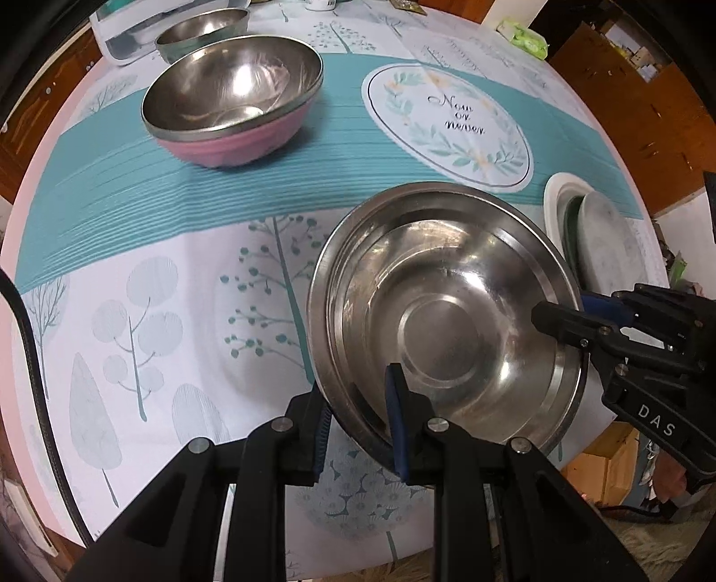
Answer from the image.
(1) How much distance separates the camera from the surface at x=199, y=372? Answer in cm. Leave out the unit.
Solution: 14.0
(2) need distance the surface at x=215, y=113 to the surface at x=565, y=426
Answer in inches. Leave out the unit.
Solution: 11.7
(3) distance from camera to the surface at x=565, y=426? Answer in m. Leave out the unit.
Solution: 0.105
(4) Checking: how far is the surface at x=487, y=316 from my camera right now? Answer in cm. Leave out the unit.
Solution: 16.0
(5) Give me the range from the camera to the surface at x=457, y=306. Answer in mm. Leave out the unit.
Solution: 162
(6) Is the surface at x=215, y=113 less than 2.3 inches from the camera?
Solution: Nope
